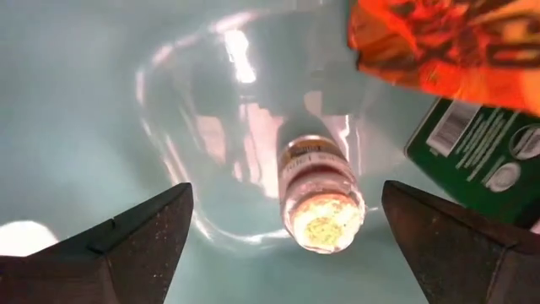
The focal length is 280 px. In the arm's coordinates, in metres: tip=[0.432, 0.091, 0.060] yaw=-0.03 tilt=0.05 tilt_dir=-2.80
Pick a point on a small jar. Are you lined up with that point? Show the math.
Small jar: pixel (321, 198)
Going straight down, the gripper lands at: (293, 168)
Error right in the picture ≈ 0.011 m
Error up in the picture ≈ -0.004 m
Picture right, in the arm's axes = (cos(yaw), sin(yaw)) = (cos(-0.03), sin(-0.03)) = (1.000, -0.030)
Picture up, in the arm's axes = (-sin(yaw), cos(yaw)) = (0.030, 1.000)
Move = error right · picture right + error up · picture up = 0.011 · (1.000, -0.030) + (-0.004) · (0.030, 1.000) = (0.011, -0.004) m
Goal = tip + move = (0.432, 0.091) + (0.011, -0.004) = (0.443, 0.087) m
Distance to move = √(0.011² + (-0.004)²) = 0.012 m
Lined up (within 0.02 m)? 0.012 < 0.02, so yes
